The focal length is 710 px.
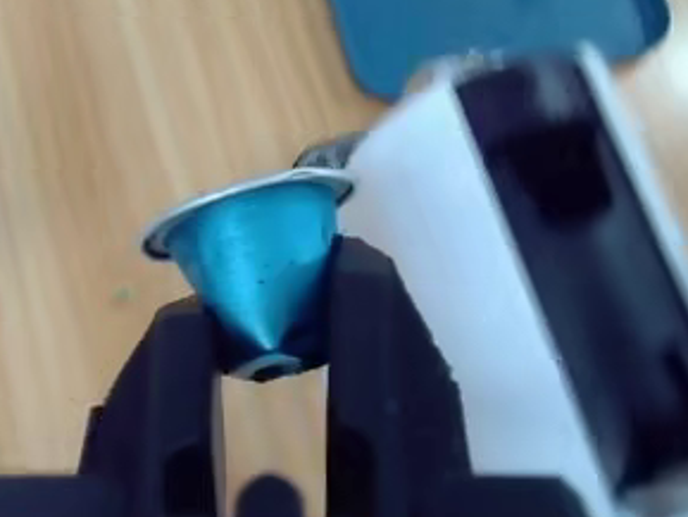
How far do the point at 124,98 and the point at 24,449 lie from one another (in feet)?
0.746

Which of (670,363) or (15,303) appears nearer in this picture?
(670,363)

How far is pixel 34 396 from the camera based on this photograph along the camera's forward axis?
0.386 m

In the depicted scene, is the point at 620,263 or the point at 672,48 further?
the point at 672,48

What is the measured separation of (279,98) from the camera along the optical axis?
475 mm

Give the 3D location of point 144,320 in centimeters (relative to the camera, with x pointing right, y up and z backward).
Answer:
(-11.9, -3.7, -41.2)

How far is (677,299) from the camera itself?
233 millimetres

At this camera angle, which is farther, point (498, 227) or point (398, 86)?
point (398, 86)

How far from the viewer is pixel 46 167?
1.411ft

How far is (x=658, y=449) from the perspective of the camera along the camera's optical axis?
214 millimetres

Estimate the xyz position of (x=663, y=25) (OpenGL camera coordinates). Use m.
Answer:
(0.220, 0.161, -0.531)

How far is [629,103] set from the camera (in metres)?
0.520

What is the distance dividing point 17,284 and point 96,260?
0.048 metres

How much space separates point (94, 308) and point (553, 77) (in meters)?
0.283

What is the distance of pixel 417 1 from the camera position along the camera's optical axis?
1.683ft

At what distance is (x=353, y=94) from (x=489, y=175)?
0.266 m

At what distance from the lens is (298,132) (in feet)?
1.539

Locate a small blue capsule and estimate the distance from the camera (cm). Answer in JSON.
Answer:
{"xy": [251, 268], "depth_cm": 10.4}
